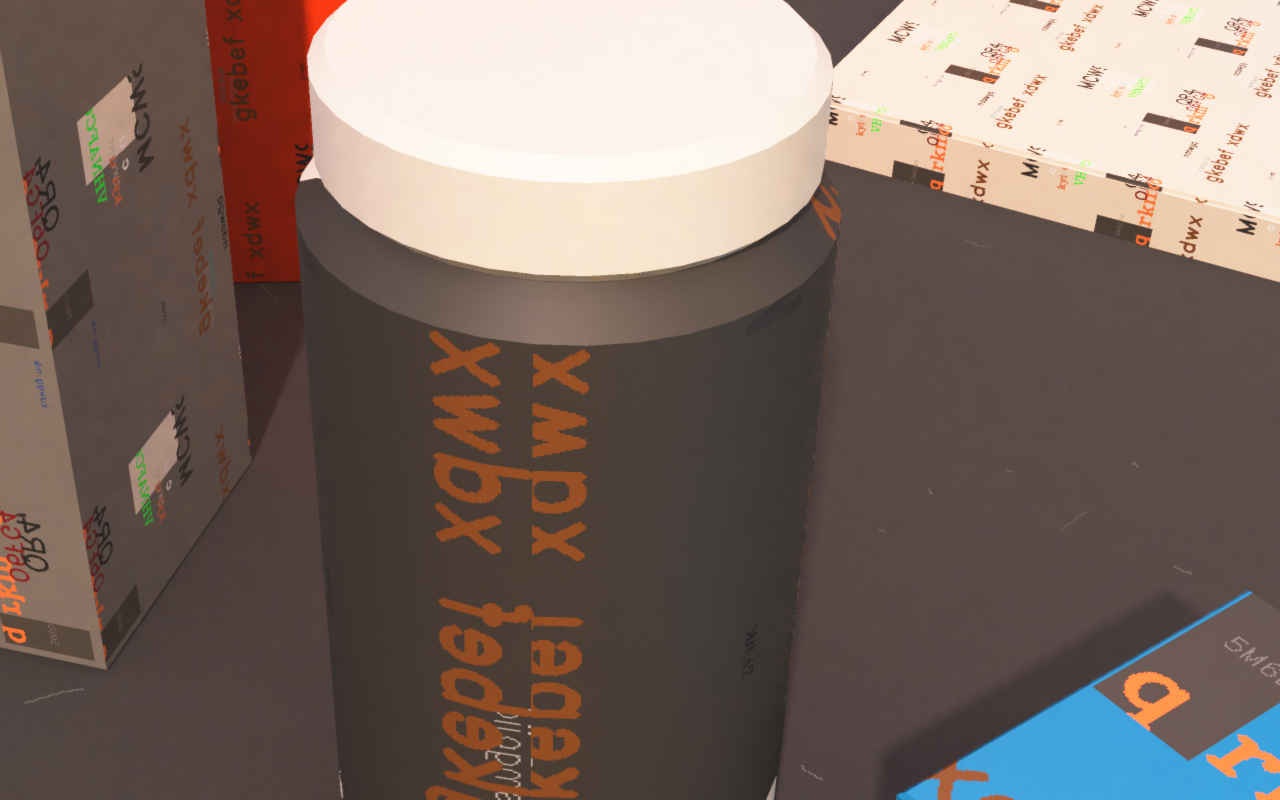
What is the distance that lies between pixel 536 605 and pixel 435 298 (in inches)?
1.59

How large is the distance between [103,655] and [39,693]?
0.01m

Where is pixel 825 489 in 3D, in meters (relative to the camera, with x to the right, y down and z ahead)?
(0.036, 0.017, 0.367)

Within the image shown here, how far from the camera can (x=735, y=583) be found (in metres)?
0.23

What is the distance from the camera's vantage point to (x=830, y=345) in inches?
16.06

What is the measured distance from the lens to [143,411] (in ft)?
1.03

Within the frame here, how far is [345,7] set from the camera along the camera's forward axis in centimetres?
21.9

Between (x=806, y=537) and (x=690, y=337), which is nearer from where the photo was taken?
(x=690, y=337)

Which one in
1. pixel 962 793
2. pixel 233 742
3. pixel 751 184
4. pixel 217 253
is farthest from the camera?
pixel 217 253

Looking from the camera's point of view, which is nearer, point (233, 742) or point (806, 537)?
point (233, 742)

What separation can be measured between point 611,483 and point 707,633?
0.03 metres

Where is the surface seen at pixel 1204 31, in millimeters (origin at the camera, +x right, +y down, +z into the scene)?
(152, -99, 511)

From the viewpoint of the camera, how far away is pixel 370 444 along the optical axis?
8.57 inches

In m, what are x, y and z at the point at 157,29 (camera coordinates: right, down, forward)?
(-0.075, -0.058, 0.297)

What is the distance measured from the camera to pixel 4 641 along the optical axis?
1.052 ft

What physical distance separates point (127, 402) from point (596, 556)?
0.12 metres

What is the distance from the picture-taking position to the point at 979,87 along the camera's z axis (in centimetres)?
47.8

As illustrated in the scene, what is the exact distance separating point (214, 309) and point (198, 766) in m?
0.08

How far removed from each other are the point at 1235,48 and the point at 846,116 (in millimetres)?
115

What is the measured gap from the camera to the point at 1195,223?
0.44 meters

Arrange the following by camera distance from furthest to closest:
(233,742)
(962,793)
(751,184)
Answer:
(233,742) → (962,793) → (751,184)

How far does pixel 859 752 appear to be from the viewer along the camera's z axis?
12.22 inches
